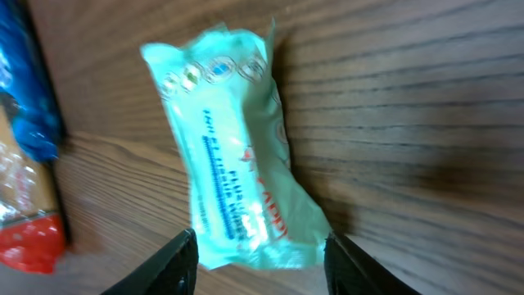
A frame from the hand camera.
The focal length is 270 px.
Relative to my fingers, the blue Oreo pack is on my left.
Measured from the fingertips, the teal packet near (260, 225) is 2.3cm away.
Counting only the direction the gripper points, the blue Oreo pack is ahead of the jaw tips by 18.6cm.
